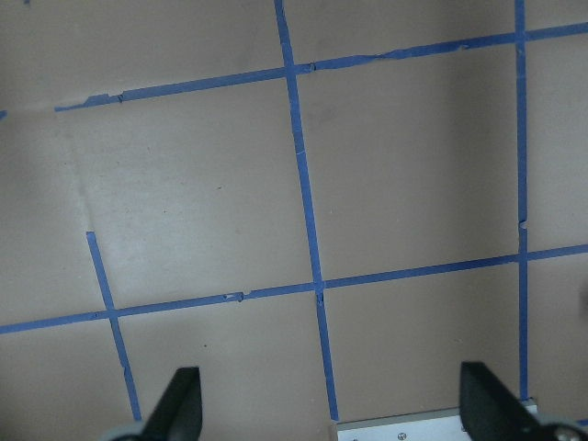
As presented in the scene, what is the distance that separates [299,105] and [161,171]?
16.5cm

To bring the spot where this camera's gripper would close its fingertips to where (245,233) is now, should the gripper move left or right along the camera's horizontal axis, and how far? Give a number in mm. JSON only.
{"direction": "left", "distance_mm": 68}

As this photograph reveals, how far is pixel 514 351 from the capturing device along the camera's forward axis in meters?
0.522

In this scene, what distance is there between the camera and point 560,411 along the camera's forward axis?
544 mm

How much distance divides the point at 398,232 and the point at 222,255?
0.201 metres

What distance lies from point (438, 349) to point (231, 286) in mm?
262

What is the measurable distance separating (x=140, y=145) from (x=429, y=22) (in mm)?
325

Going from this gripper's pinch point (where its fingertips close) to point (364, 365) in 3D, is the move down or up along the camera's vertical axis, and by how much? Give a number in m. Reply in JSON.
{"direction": "down", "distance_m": 0.120}

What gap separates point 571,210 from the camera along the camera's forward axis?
0.480 metres

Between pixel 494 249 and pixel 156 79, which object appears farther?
pixel 494 249

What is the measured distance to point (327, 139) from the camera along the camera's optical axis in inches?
18.02

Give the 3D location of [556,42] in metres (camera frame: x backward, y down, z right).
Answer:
(-0.437, -0.183, 0.268)

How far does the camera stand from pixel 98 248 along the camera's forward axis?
484mm

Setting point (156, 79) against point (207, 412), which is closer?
point (156, 79)

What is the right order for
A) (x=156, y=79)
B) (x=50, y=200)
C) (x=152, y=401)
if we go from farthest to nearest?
(x=152, y=401) → (x=50, y=200) → (x=156, y=79)

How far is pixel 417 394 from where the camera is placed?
0.536 meters

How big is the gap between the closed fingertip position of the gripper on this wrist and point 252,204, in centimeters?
32.8

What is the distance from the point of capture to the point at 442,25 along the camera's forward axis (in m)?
0.431

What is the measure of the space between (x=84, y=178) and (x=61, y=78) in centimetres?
10.5

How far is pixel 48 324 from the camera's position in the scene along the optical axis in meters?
0.506

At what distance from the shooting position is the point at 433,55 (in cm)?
43.8

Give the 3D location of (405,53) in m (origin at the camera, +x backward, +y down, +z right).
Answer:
(-0.438, -0.171, 0.112)

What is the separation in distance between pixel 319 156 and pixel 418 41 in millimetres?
153

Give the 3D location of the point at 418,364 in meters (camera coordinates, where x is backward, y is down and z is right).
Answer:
(-0.525, 0.177, 0.151)

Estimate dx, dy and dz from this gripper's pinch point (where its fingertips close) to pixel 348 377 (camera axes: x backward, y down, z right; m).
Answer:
(-0.368, 0.136, 0.053)

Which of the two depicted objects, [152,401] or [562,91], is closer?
[562,91]

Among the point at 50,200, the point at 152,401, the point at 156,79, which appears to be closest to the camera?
the point at 156,79
